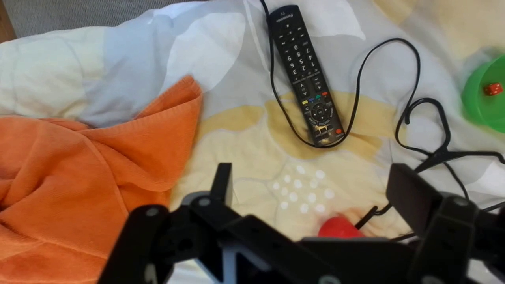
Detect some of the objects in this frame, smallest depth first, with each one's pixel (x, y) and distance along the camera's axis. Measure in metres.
orange towel: [68, 189]; 0.375 m
black remote control: [292, 40]; 0.418 m
green bowl: [480, 108]; 0.453 m
black clothes hanger: [442, 155]; 0.463 m

